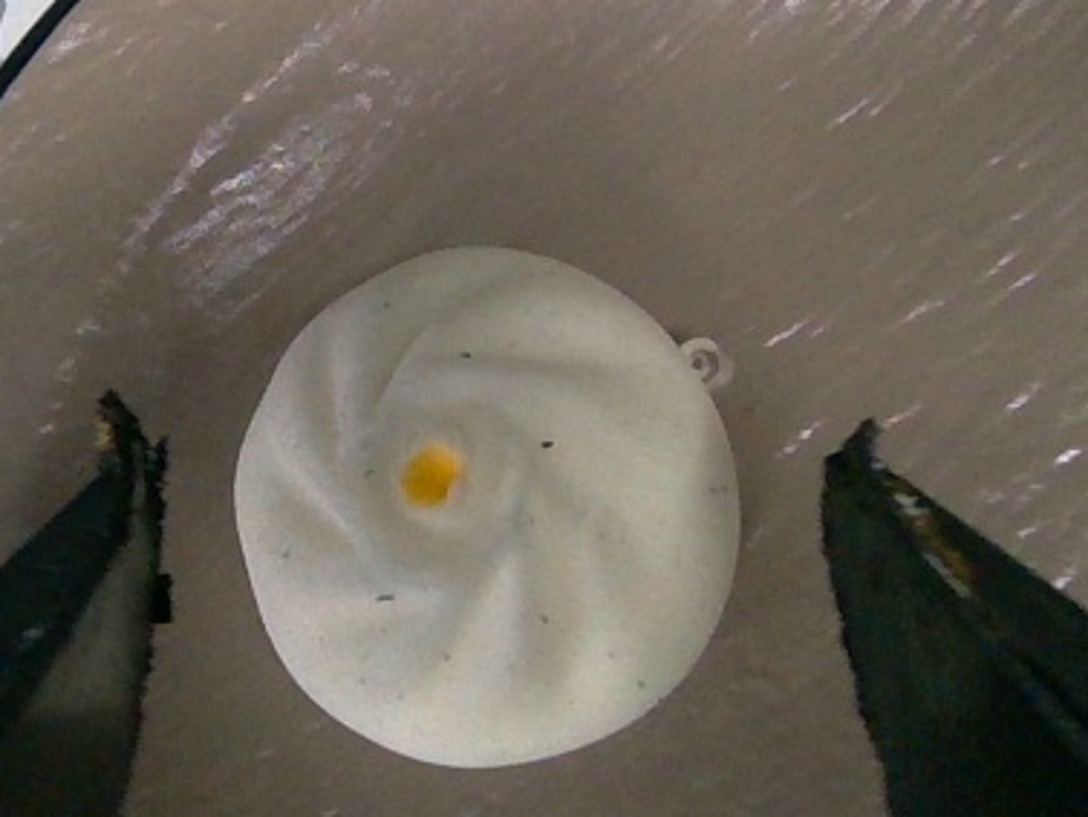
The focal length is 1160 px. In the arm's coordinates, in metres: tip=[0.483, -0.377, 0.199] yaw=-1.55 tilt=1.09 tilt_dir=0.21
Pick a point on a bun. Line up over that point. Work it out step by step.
Bun: pixel (489, 509)
Going straight down, the gripper lands at: (522, 548)
Error right in the image ≈ -0.003 m
Error up in the image ≈ 0.004 m
Image right, in the arm's axes = (cos(yaw), sin(yaw)) = (cos(-1.55), sin(-1.55)) = (0.021, -1.000)
Image up, in the arm's axes = (-sin(yaw), cos(yaw)) = (1.000, 0.021)
Move = error right * image right + error up * image up = -0.003 * (0.021, -1.000) + 0.004 * (1.000, 0.021) = (0.004, 0.003) m
Target = tip + move = (0.483, -0.377) + (0.004, 0.003) = (0.487, -0.374) m
Distance to move = sqrt(0.004^2 + 0.003^2) = 0.005 m
Lined up before the move (within 0.02 m)? 0.005 < 0.02, so yes
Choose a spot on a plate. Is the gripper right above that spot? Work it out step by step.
Plate: pixel (898, 59)
Going straight down, the gripper lands at: (522, 548)
Error right in the image ≈ 0.049 m
Error up in the image ≈ 0.062 m
Image right, in the arm's axes = (cos(yaw), sin(yaw)) = (cos(-1.55), sin(-1.55)) = (0.021, -1.000)
Image up, in the arm's axes = (-sin(yaw), cos(yaw)) = (1.000, 0.021)
Move = error right * image right + error up * image up = 0.049 * (0.021, -1.000) + 0.062 * (1.000, 0.021) = (0.063, -0.048) m
Target = tip + move = (0.483, -0.377) + (0.063, -0.048) = (0.546, -0.425) m
Distance to move = sqrt(0.063^2 + (-0.048)^2) = 0.079 m
Lined up (within 0.02 m)? 0.079 >= 0.02, so no
